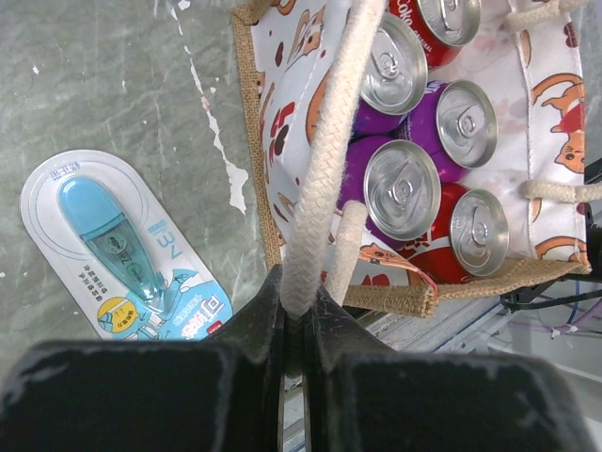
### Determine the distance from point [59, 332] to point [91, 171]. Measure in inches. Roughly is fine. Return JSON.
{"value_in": 4}

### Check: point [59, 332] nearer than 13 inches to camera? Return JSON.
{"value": true}

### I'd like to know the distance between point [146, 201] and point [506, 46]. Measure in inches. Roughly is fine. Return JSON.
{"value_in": 10}

